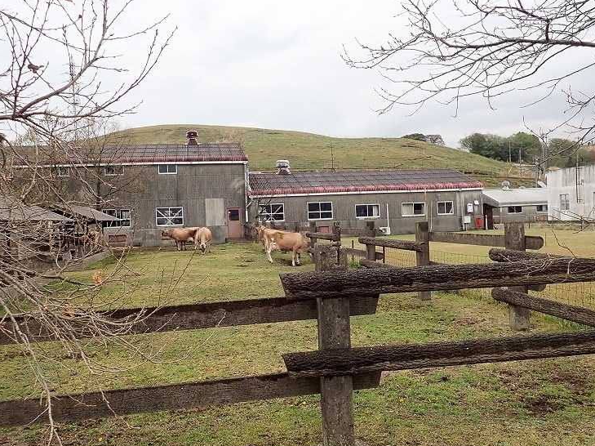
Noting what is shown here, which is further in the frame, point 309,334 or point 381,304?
point 381,304

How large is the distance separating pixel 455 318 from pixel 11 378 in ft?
20.5

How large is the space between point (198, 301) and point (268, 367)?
5.36 metres

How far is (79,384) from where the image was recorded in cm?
604

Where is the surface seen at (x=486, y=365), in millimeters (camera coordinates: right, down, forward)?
(2165, 1635, 6256)

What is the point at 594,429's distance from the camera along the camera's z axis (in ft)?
14.0

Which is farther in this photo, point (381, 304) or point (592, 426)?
point (381, 304)

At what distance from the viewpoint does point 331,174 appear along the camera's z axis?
4130cm

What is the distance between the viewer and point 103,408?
3.78 meters

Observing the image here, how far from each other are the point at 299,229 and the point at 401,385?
18.0 m

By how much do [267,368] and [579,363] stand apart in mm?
3566

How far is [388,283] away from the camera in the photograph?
148 inches

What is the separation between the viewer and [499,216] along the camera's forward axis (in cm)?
4595

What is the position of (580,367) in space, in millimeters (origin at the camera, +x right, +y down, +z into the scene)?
(3141, 1597, 6019)

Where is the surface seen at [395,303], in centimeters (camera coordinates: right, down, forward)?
(187, 153, 1046)

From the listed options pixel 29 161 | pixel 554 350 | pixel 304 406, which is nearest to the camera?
pixel 29 161

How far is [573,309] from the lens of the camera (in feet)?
18.9

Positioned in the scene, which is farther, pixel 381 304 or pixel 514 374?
pixel 381 304

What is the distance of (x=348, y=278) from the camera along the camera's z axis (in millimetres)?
3729

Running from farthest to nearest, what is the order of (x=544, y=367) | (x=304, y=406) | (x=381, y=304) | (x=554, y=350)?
(x=381, y=304), (x=544, y=367), (x=304, y=406), (x=554, y=350)

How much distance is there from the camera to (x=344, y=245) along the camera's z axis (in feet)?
70.3

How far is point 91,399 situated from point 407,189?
37.1 meters

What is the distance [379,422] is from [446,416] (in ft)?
1.98
